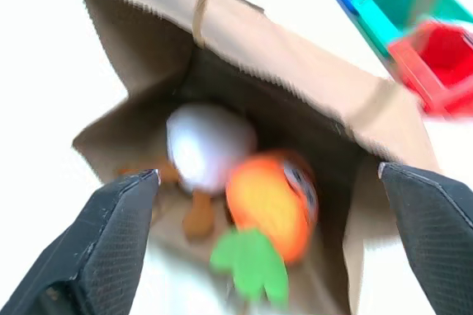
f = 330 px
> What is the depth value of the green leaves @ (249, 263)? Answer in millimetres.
Estimated at 170 mm.
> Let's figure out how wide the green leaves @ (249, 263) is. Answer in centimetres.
Something like 2.8 cm.
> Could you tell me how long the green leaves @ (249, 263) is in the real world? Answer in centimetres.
It comes to about 4.7 cm.
